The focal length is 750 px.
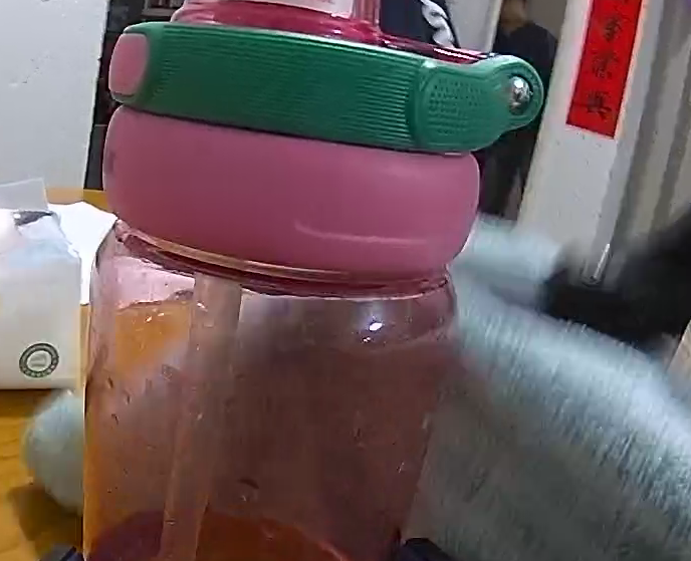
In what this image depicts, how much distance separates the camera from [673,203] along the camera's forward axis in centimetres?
363.8

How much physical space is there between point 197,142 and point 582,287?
0.309 ft

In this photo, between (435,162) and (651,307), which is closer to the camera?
(435,162)

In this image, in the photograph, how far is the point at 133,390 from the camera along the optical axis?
0.340 feet

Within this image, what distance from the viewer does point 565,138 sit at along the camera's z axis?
8.849 ft

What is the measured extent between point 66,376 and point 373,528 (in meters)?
0.248

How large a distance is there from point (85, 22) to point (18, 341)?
1640 millimetres

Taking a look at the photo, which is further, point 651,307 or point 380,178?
point 651,307

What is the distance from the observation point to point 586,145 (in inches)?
104.85

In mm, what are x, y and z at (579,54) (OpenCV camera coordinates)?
(884, -859, 2636)

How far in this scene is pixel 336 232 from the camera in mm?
96

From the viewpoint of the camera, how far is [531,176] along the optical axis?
2796 millimetres

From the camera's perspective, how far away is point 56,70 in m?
1.684

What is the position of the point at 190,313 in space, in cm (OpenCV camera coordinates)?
(-2.1, 0.4, 9.9)

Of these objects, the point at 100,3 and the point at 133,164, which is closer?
the point at 133,164

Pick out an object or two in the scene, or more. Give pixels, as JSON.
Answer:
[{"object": "pink water bottle", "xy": [265, 397]}, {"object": "cloth", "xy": [595, 436]}]

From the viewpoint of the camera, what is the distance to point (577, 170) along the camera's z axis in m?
2.687
